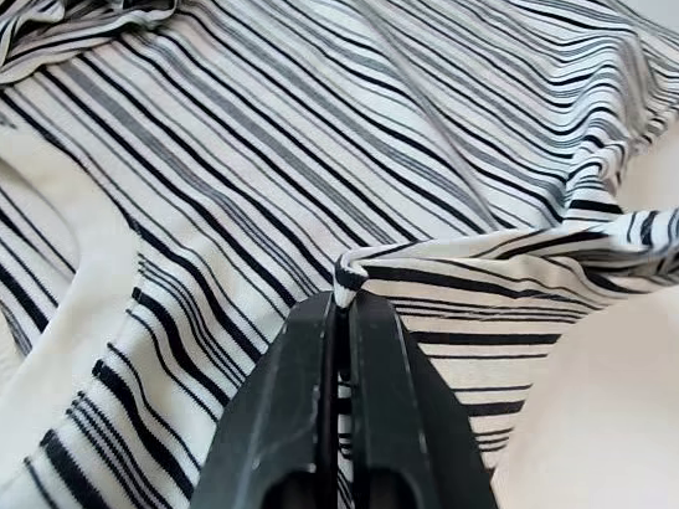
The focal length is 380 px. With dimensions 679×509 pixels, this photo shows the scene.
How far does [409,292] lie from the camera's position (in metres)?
0.114

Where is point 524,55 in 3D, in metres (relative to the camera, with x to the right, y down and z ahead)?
(0.115, -0.124, 0.239)

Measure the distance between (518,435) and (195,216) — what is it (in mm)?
141

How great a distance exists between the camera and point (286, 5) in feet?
0.748

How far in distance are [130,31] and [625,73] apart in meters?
0.273

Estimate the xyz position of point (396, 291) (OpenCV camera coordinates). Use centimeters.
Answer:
(1.7, 1.1, 11.2)

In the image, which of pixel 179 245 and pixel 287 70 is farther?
pixel 287 70

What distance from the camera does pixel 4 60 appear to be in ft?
0.602

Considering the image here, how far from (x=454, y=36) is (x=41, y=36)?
22.6cm

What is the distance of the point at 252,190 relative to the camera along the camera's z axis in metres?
0.160

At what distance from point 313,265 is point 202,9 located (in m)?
0.175

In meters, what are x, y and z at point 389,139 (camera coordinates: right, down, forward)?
(0.023, -0.054, 0.179)

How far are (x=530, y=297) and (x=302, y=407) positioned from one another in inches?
3.77

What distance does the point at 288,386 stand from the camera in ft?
0.207

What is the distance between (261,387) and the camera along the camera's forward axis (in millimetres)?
64

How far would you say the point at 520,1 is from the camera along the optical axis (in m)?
0.268

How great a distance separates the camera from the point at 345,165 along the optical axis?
0.170 metres

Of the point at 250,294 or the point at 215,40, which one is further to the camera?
the point at 215,40

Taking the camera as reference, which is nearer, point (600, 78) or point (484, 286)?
point (484, 286)

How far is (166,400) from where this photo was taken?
11.2 cm

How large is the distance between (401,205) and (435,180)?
21 millimetres
